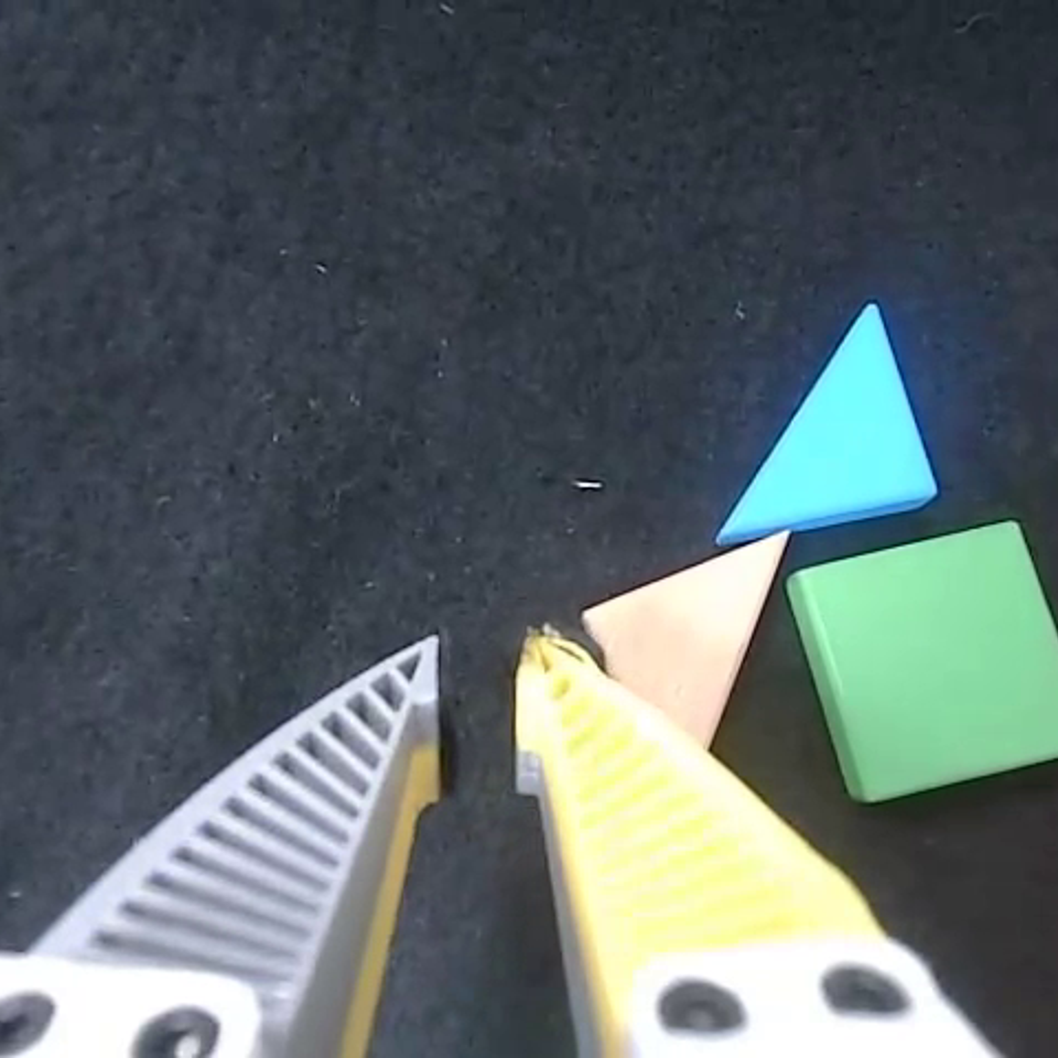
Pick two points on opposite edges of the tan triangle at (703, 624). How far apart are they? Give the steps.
Physical span: about 1.9 cm
Edges: (625, 595), (749, 642)
Span in the image = sqrt((749 - 625)^2 + (642 - 595)^2) = 133 px
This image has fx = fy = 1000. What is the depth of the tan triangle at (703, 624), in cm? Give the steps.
Distance = focal length * physical span / span in the image = 1000 * 1.9 / 133 = 14.3 cm
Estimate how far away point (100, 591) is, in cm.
15.8
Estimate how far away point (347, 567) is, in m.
0.16
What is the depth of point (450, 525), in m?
0.16
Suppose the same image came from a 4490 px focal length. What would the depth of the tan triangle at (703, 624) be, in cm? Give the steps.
Distance = focal length * physical span / span in the image = 4490 * 1.9 / 133 = 64.1 cm
